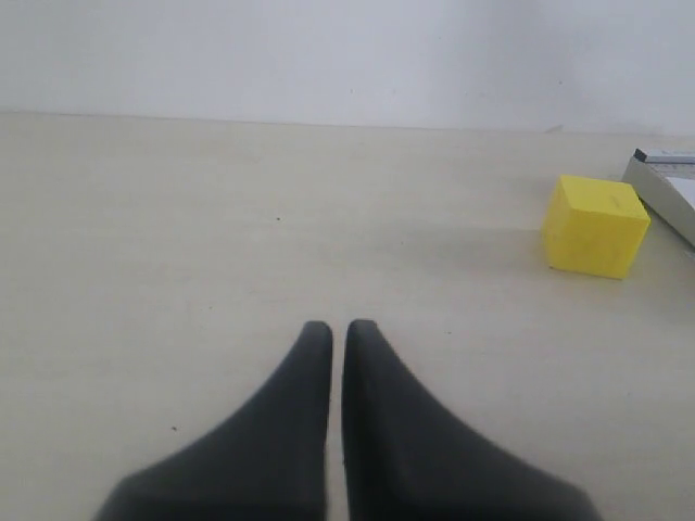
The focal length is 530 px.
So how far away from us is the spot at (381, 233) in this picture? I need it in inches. 18.8
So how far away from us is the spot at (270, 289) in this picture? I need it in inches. 16.1
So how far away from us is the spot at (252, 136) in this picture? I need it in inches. 24.9
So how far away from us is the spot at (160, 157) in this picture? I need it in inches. 22.6
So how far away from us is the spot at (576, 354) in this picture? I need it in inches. 14.5
